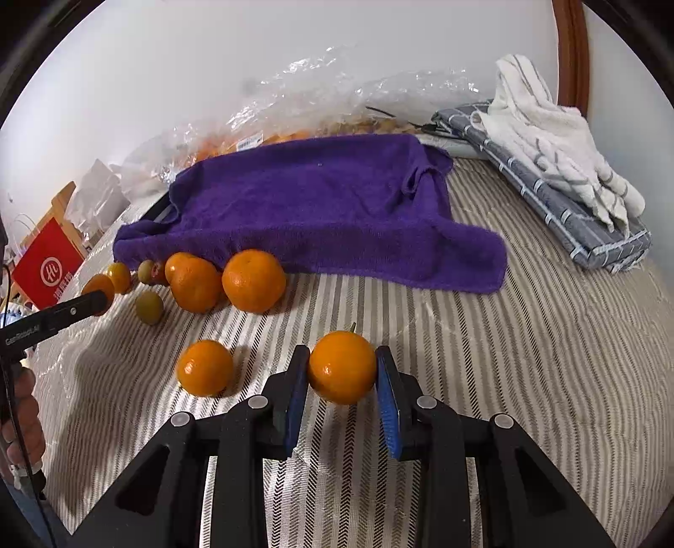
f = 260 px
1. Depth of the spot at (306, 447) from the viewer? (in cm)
10.7 centimeters
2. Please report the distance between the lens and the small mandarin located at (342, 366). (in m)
0.098 meters
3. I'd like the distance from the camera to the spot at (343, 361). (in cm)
9.9 centimeters
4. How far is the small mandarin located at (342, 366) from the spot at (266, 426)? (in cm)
3.9 centimeters
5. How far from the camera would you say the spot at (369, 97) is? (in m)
0.301 meters
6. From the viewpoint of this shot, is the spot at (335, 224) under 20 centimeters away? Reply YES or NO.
YES
